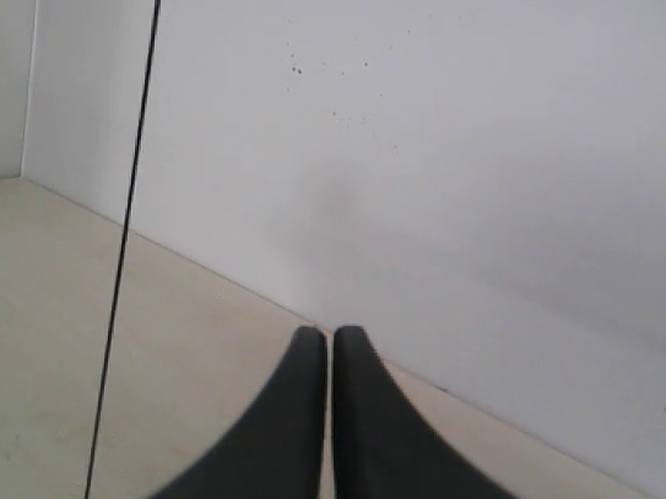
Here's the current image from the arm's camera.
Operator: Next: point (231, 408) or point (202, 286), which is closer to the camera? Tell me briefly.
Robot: I'd say point (231, 408).
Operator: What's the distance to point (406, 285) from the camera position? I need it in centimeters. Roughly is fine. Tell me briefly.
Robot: 73 cm, roughly.
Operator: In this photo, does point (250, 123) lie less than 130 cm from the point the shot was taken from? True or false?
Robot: true
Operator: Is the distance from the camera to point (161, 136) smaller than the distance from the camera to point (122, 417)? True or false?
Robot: false
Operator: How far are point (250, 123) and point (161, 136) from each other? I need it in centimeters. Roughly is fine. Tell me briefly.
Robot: Somewhere around 17 cm.
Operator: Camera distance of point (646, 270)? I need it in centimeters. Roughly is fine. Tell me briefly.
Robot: Somewhere near 59 cm.
